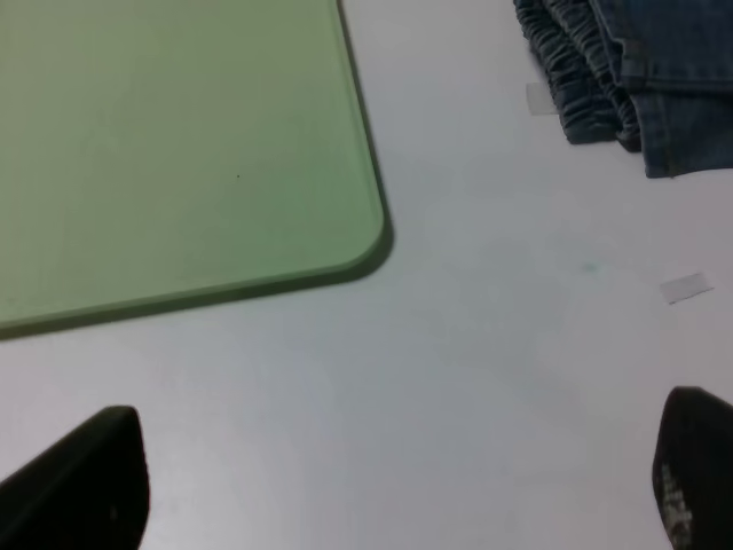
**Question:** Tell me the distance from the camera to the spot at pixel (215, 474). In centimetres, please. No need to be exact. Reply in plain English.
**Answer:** The spot at pixel (215, 474) lies at roughly 33 cm from the camera.

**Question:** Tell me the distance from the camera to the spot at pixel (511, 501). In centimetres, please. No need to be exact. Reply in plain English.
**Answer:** The spot at pixel (511, 501) lies at roughly 32 cm from the camera.

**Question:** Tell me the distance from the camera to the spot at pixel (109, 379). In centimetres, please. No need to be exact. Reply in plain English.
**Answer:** The spot at pixel (109, 379) lies at roughly 36 cm from the camera.

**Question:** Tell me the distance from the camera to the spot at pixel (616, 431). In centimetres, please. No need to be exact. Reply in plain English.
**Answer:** The spot at pixel (616, 431) lies at roughly 34 cm from the camera.

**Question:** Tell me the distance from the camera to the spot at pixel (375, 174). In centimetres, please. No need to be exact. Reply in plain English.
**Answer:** The spot at pixel (375, 174) lies at roughly 42 cm from the camera.

